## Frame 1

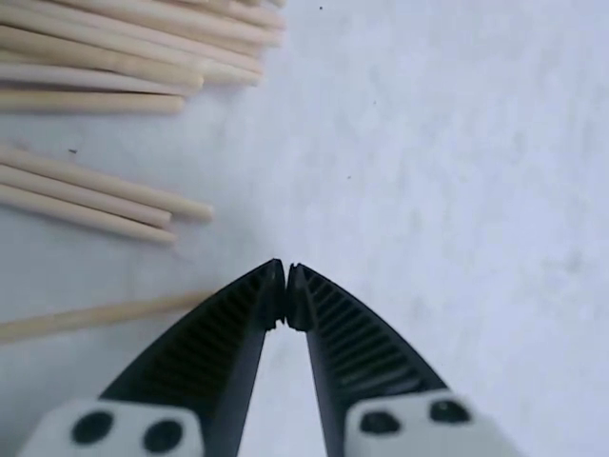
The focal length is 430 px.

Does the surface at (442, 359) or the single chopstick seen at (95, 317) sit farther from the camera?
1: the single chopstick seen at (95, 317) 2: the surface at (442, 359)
2
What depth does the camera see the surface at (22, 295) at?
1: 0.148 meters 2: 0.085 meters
1
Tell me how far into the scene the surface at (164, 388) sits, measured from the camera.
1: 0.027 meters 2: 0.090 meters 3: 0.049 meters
2
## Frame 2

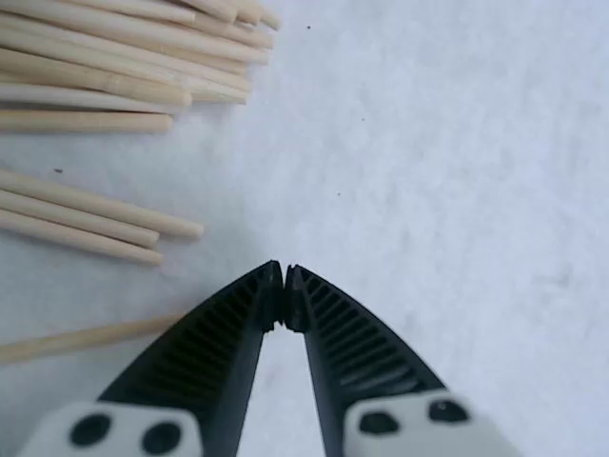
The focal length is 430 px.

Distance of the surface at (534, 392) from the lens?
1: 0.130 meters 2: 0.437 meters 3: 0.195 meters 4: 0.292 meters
3
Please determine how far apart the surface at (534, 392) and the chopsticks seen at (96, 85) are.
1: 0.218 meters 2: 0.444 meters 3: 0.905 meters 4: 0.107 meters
1
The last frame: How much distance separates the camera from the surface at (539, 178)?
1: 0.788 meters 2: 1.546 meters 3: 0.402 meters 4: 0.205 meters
4
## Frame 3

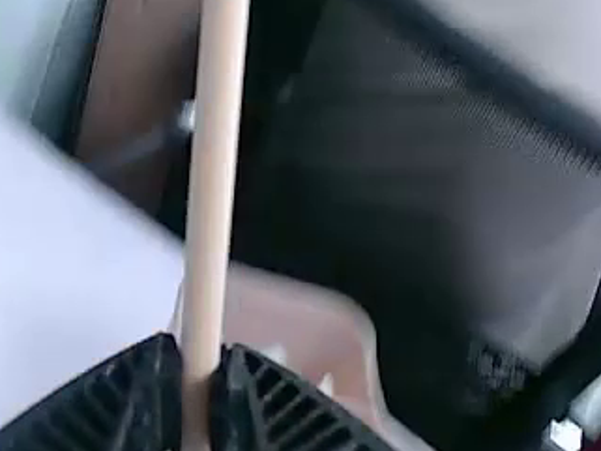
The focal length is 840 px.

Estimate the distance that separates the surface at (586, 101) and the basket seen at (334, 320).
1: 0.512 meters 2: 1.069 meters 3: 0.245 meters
1
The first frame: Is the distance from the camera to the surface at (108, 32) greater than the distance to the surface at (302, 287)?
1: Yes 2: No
1
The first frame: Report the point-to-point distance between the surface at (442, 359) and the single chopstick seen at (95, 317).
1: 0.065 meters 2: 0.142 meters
2
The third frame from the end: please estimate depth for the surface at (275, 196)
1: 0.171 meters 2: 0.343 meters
1
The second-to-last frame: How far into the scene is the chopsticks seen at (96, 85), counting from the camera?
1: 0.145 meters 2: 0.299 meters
1
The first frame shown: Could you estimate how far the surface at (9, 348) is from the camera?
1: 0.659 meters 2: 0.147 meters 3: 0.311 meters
2
